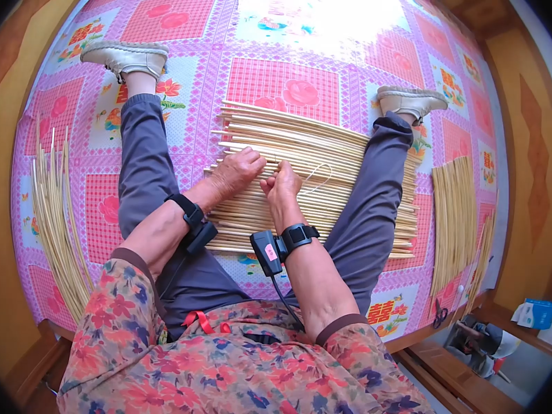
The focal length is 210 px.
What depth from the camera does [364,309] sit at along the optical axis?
1.380 ft

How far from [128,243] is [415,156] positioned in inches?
29.50

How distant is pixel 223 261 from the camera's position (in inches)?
19.03

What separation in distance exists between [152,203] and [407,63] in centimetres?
90.1

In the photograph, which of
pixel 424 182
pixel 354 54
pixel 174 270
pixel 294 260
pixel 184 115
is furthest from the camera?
pixel 424 182

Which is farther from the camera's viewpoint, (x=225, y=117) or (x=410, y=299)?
(x=410, y=299)

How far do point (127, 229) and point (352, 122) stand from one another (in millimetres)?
577

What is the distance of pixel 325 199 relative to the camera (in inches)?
19.78

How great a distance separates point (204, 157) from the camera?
0.456 metres

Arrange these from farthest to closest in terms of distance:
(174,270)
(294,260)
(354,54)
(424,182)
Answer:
(424,182), (354,54), (174,270), (294,260)

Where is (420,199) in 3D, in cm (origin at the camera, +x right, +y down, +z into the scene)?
(47.0, -2.4, 57.6)

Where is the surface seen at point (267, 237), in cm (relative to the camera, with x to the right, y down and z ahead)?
(-1.3, 4.7, 32.7)

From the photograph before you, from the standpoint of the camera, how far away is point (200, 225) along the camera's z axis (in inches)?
14.16

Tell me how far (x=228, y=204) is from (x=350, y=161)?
319 mm

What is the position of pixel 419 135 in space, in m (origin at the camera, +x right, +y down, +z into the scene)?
(0.478, -0.233, 0.558)

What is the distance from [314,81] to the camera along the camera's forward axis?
1.574 ft

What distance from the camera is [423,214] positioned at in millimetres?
580

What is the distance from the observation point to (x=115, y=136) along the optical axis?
1.336 ft

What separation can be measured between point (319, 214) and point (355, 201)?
0.092 metres

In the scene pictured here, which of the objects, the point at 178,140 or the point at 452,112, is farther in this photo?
the point at 452,112

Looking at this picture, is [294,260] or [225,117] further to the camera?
[225,117]

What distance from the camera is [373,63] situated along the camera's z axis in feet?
1.647

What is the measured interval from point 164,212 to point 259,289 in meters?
0.316
